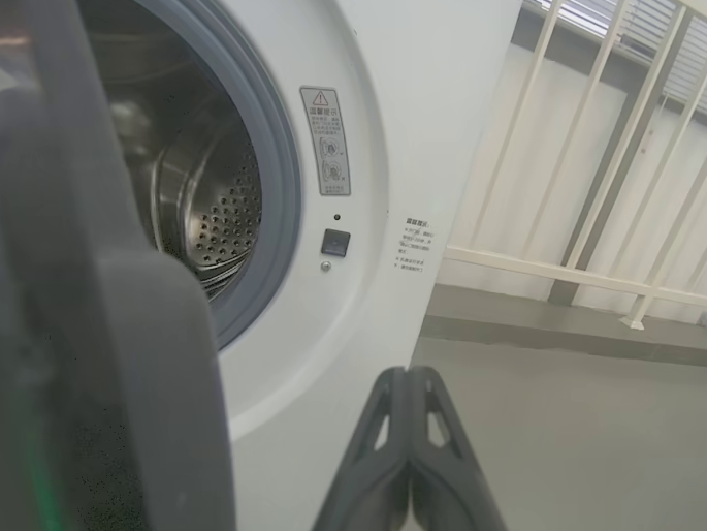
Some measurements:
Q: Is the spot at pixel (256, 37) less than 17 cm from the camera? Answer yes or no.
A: no
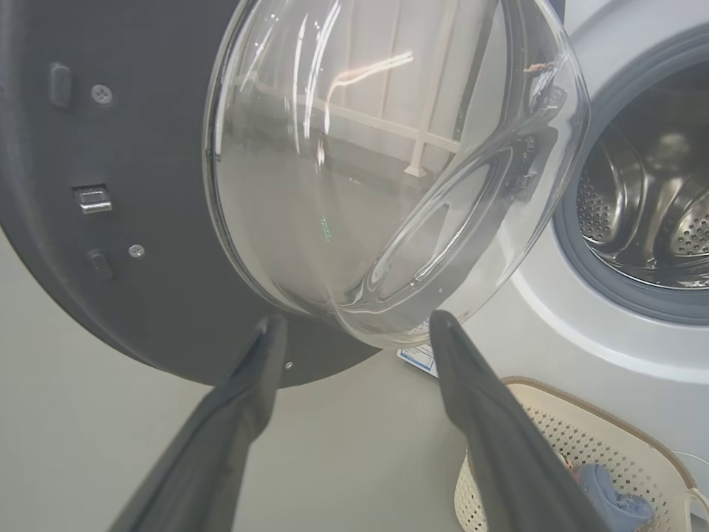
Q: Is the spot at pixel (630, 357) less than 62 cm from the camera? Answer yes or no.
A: yes
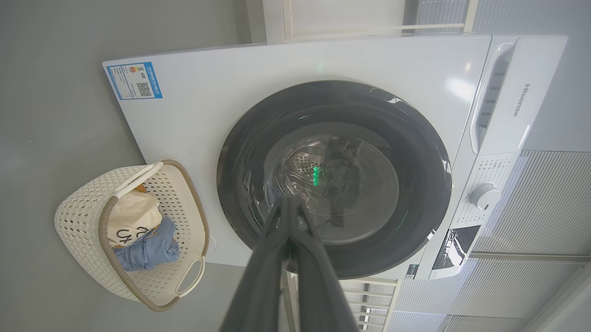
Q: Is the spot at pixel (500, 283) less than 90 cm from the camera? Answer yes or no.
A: no
